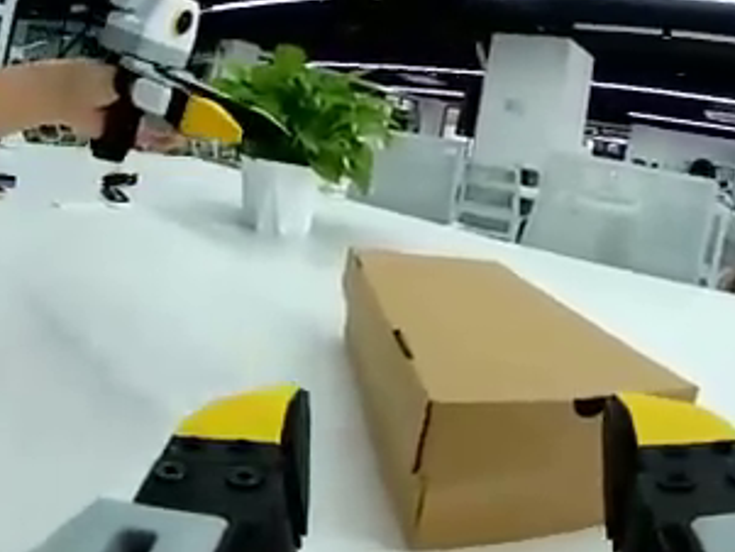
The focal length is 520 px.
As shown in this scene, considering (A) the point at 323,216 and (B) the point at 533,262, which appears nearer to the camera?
(B) the point at 533,262

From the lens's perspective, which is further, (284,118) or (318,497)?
(284,118)

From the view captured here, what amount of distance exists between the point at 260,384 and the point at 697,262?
3.334 ft

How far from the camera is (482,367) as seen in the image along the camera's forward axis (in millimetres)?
256

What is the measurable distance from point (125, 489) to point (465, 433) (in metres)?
0.182

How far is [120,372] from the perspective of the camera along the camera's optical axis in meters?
0.359

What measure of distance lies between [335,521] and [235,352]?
8.45 inches

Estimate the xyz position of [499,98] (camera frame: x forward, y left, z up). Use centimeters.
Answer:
(475.0, -129.9, 173.6)

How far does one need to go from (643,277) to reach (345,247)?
62.6cm

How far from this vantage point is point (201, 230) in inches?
32.67

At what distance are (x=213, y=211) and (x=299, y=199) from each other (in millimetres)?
212

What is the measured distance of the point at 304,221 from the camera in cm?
94.3

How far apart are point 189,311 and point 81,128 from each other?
0.206 m

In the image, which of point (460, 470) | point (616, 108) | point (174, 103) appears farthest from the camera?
point (616, 108)

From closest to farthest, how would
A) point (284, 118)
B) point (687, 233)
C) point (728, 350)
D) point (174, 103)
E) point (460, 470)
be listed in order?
point (460, 470)
point (174, 103)
point (728, 350)
point (284, 118)
point (687, 233)

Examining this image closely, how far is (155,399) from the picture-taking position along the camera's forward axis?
33.9 centimetres

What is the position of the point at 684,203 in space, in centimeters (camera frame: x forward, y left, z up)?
(102.1, -73.0, 13.9)

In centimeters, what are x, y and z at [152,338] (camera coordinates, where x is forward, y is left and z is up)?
(42.8, 19.0, -6.2)

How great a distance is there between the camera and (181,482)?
0.082 meters

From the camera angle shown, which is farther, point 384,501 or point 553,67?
point 553,67

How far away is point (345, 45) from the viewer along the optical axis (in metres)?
4.815

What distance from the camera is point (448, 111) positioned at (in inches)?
186.61

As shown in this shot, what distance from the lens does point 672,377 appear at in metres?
0.252
